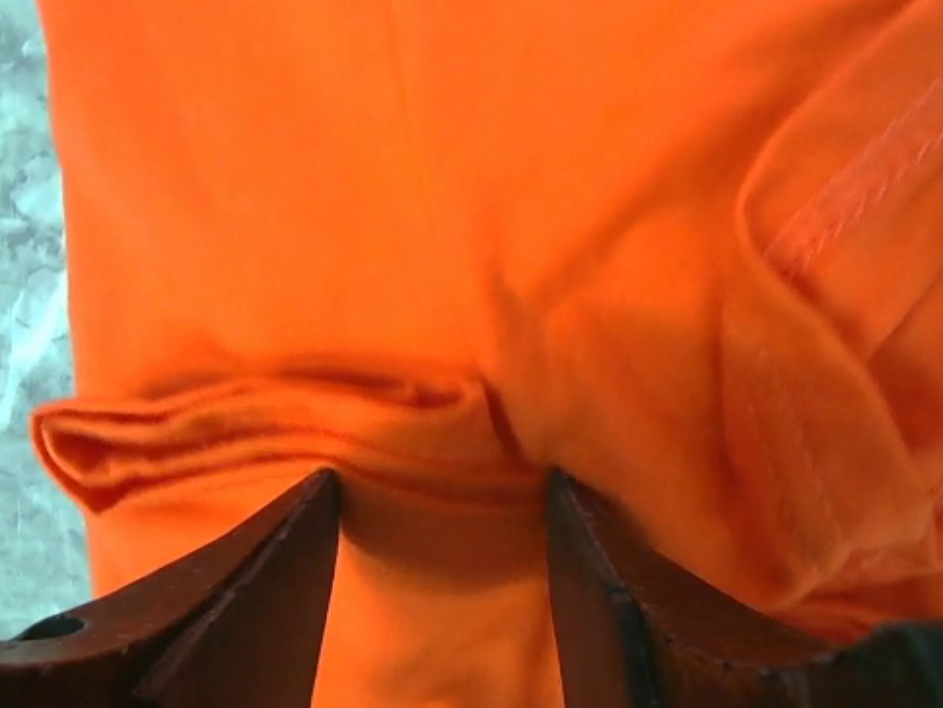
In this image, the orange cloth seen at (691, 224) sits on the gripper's right.
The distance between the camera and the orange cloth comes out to 5 inches.
